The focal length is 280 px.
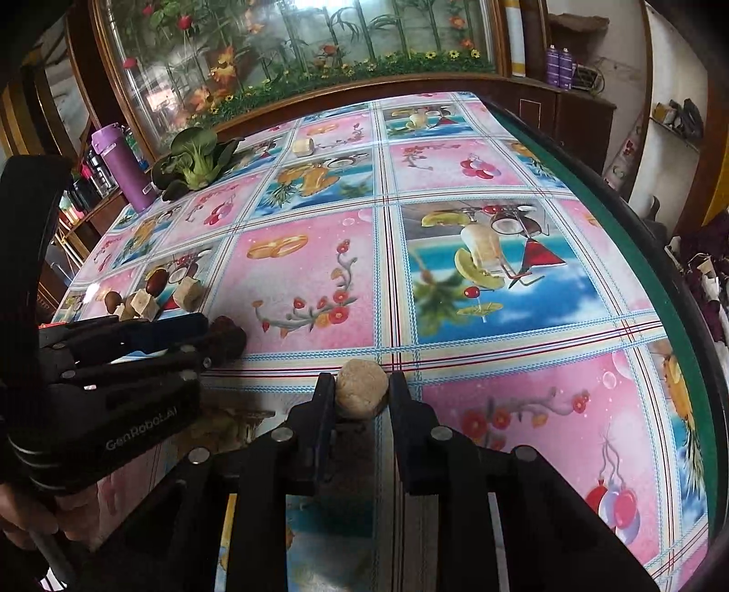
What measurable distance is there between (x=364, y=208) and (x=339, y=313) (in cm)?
10.6

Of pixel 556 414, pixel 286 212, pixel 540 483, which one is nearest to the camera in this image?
pixel 540 483

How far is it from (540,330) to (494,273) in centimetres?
4.7

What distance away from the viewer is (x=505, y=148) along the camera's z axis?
10.37 inches

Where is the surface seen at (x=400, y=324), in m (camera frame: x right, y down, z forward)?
(0.021, 0.009, 0.150)

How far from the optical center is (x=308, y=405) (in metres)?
0.10

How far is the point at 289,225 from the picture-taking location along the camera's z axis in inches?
9.11

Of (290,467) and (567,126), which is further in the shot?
(567,126)

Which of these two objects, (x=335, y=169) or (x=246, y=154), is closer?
(x=335, y=169)

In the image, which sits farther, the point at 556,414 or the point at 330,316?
the point at 330,316

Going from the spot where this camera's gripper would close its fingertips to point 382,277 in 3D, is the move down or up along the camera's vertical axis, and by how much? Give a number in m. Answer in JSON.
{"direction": "up", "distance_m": 0.055}

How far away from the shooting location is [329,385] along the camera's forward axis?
11.1cm

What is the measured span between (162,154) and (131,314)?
57.89 inches

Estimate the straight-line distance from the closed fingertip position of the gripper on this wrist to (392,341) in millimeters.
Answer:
29

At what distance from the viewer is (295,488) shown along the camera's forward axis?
6.5cm

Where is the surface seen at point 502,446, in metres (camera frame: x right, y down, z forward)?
(0.061, 0.060, 0.100)

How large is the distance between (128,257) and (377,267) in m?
0.37

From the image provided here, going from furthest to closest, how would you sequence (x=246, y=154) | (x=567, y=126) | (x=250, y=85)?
(x=250, y=85) > (x=567, y=126) > (x=246, y=154)

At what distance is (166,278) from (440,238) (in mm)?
250

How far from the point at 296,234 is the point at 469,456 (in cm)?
20.2

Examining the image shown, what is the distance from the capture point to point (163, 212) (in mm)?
362

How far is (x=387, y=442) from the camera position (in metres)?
0.11

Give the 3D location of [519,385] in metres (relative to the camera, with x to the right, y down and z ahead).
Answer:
(0.075, 0.037, 0.115)

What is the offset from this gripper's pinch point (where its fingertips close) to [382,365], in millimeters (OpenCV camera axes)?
(10, -8, 8)

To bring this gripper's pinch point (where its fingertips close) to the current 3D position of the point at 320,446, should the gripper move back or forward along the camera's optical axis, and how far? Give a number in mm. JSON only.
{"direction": "back", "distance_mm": 52}

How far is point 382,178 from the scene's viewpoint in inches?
9.98

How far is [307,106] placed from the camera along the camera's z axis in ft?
3.11
